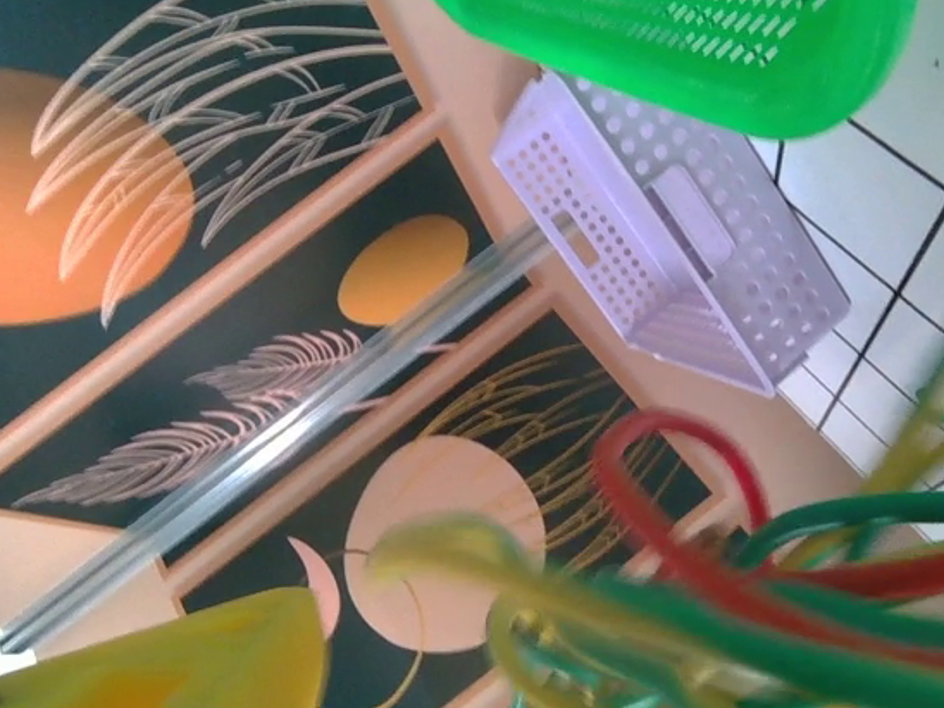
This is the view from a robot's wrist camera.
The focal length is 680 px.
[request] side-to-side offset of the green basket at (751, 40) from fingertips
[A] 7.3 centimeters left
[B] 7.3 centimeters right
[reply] B
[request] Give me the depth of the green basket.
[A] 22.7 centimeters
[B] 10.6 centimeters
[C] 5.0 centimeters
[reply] A
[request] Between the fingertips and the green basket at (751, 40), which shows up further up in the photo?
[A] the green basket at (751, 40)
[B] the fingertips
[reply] A
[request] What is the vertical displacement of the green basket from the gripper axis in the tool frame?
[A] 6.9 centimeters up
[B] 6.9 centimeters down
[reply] A
